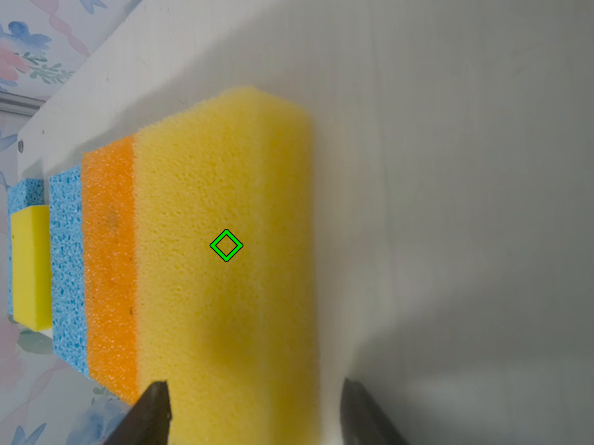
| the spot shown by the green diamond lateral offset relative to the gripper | 0.7 centimetres to the left |
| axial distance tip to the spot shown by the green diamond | 2.3 centimetres |
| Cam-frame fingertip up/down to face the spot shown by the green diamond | up |
